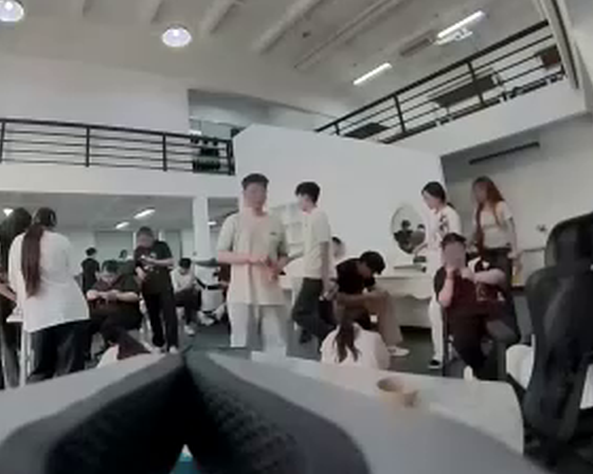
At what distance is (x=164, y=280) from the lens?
346.7cm

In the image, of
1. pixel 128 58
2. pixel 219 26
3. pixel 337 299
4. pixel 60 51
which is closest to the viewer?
pixel 337 299

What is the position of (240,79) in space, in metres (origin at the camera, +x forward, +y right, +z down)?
(7.114, -1.188, -3.808)

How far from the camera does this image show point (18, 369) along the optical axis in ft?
6.244

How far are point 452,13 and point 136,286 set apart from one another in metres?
8.787

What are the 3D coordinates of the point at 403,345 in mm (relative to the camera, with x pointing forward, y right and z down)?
(3666, 1218, 1201)

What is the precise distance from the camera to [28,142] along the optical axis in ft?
12.956

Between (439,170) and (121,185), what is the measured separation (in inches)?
193.76

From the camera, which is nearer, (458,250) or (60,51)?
(458,250)

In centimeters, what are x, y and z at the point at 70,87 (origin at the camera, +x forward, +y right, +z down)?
(446.8, -402.5, -278.5)

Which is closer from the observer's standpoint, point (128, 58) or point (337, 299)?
point (337, 299)

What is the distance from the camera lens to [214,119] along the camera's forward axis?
7.454m

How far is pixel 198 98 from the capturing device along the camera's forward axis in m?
6.963

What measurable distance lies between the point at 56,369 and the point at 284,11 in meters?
7.743

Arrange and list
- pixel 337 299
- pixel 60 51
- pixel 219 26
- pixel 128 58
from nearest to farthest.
pixel 337 299, pixel 60 51, pixel 128 58, pixel 219 26

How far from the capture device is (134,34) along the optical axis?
535.3 centimetres

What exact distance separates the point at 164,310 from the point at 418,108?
5539mm

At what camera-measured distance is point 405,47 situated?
7582 millimetres

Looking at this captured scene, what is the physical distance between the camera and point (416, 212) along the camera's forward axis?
406.4cm

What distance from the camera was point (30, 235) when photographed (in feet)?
5.477

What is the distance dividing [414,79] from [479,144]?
13.909ft

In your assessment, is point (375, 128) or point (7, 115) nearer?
point (7, 115)

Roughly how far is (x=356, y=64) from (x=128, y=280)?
8343mm
